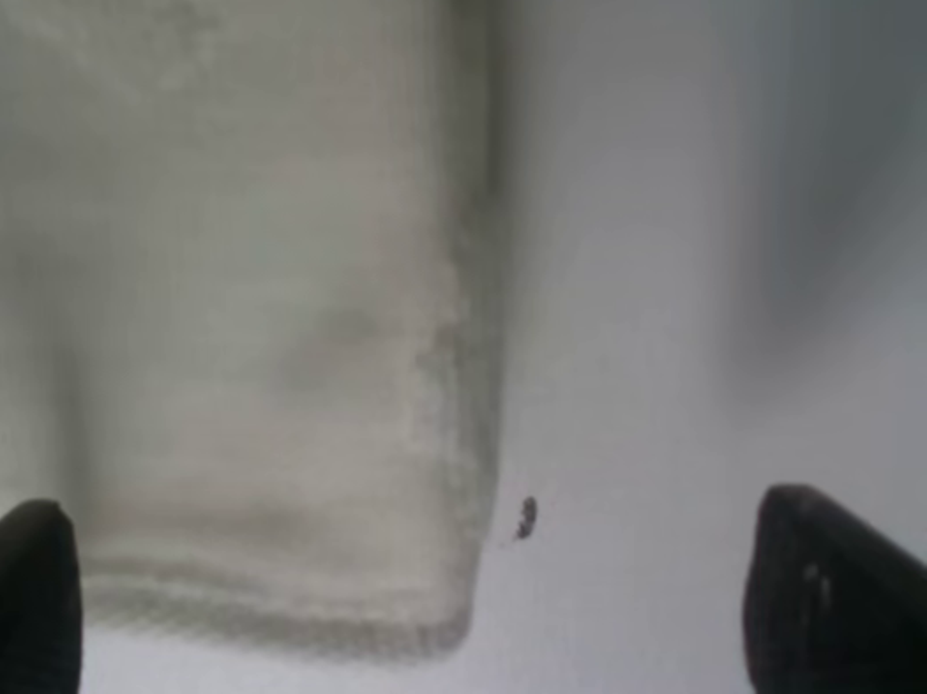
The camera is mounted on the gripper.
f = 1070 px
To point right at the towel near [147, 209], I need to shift 0.029 meters left and 0.036 meters up.
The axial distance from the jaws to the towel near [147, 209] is 0.013 meters.
